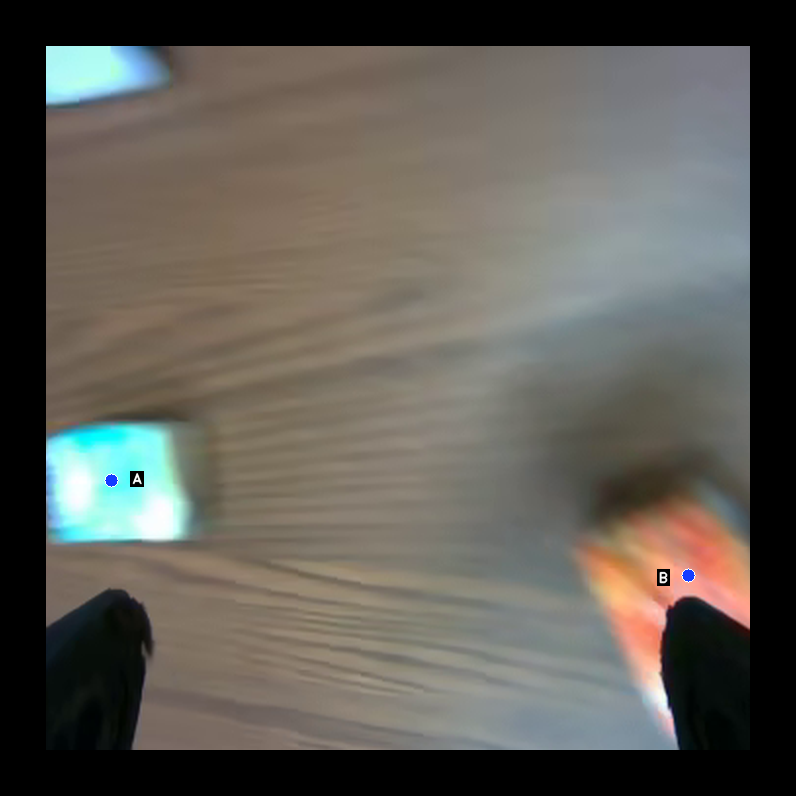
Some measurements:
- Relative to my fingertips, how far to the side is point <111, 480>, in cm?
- 14.0 cm to the left
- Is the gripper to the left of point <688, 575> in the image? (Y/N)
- Y
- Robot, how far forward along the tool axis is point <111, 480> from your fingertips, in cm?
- 17.1 cm
